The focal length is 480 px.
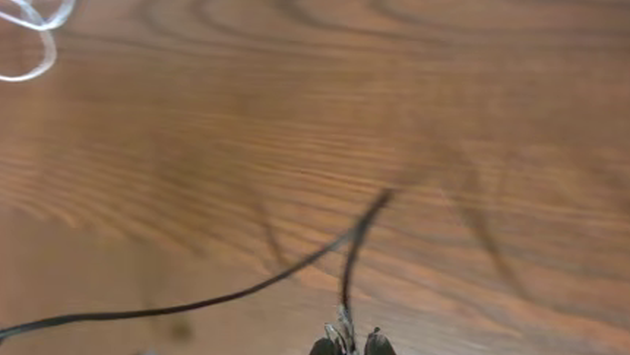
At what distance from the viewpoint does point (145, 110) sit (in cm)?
51.4

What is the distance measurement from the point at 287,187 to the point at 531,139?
0.641 ft

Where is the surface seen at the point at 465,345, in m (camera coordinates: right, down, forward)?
(0.101, 0.113, 0.307)

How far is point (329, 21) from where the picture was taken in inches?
16.60

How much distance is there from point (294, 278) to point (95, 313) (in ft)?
0.779

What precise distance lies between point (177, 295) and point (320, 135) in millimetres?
199

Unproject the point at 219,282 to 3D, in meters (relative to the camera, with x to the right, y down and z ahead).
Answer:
(-0.083, 0.093, 0.418)

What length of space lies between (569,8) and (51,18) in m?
0.608

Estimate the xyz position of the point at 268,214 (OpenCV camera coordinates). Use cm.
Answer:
(-3.9, 3.2, 40.9)

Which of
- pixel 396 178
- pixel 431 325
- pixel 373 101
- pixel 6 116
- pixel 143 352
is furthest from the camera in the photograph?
pixel 6 116

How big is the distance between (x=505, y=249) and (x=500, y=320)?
0.047m

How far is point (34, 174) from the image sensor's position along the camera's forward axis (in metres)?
0.587

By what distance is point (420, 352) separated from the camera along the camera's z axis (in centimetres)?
32.0

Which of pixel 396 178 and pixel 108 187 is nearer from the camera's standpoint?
pixel 396 178

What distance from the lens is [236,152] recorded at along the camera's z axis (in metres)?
0.441

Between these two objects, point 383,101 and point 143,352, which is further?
point 143,352

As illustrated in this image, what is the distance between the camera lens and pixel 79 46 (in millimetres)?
596

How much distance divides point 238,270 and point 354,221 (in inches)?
4.54

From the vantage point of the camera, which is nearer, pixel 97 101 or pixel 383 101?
pixel 383 101

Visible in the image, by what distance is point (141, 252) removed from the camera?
0.473 metres

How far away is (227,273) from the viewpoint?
0.416m

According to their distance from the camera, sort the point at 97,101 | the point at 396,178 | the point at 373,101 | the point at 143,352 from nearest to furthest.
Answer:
the point at 396,178 < the point at 373,101 < the point at 143,352 < the point at 97,101

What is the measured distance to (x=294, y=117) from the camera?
417 millimetres
